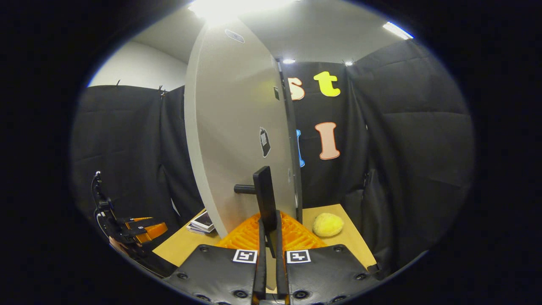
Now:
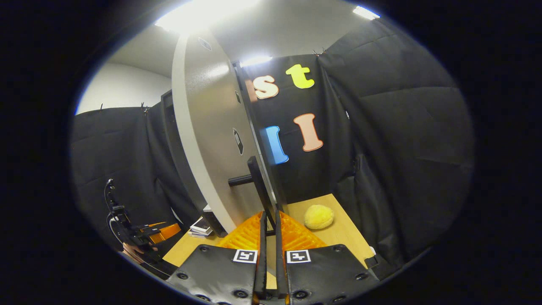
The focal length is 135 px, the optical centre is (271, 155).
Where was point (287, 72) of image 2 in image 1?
[315, 77]
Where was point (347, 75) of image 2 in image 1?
[373, 90]
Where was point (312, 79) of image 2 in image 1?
[339, 88]
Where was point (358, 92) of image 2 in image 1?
[381, 107]
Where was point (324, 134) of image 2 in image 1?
[342, 145]
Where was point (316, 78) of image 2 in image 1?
[342, 88]
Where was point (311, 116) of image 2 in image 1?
[333, 125]
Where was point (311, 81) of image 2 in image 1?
[338, 90]
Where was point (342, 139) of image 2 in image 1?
[358, 152]
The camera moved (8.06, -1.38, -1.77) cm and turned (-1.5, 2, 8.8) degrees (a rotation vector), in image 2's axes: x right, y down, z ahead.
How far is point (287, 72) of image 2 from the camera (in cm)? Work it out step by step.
Same point in image 1: (315, 77)
Lens distortion: too large to triangulate
Depth: about 86.8 cm
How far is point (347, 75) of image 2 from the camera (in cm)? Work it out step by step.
Same point in image 1: (373, 90)
Lens distortion: too large to triangulate
Depth: about 63.1 cm
